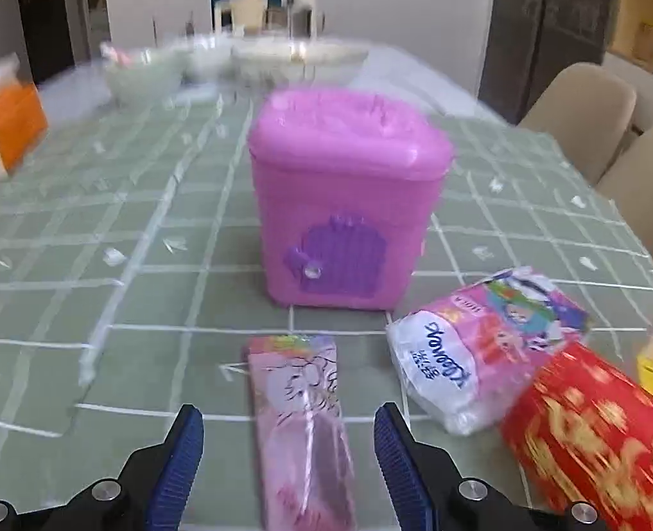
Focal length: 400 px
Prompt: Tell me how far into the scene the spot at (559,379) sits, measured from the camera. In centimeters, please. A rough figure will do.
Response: 12

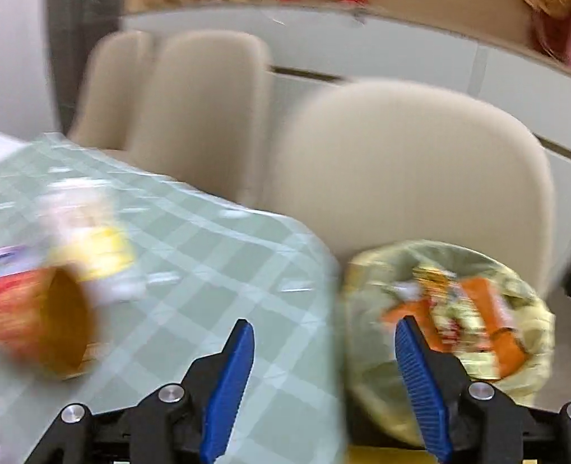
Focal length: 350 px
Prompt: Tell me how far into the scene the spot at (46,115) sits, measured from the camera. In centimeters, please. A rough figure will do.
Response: 161

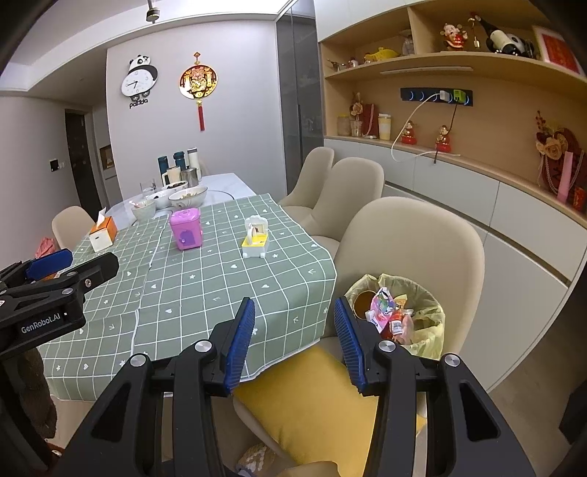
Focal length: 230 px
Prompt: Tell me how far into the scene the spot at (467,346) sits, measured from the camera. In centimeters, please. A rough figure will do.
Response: 75

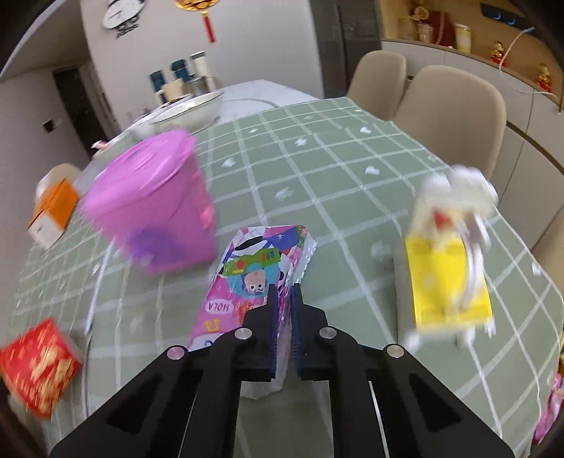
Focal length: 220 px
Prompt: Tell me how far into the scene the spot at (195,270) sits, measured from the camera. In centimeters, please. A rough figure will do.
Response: 16

